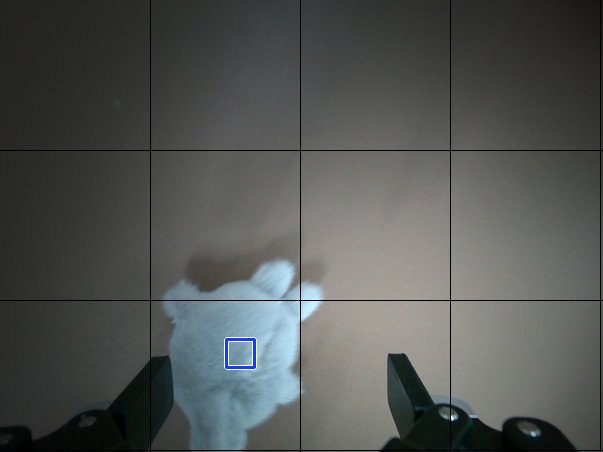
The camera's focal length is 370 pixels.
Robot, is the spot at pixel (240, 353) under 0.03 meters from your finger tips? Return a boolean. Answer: false
